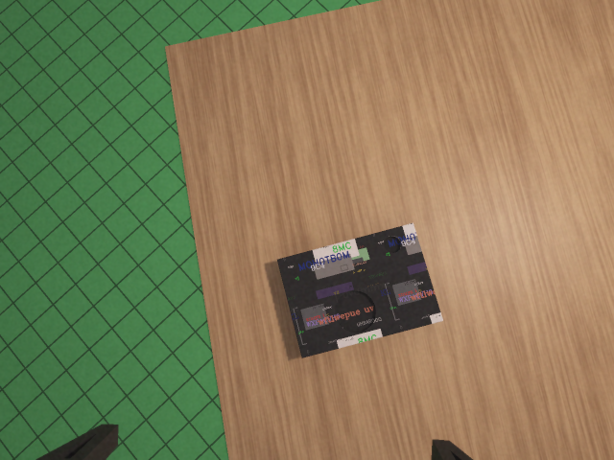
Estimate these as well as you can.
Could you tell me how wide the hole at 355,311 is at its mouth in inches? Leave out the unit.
1.3

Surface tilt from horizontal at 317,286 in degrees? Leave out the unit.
0

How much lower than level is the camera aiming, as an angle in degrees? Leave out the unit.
82

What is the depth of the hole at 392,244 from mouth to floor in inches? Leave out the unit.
0.2

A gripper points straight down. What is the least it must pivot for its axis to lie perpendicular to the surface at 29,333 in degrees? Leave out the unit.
0

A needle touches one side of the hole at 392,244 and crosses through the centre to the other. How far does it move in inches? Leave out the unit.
0.6

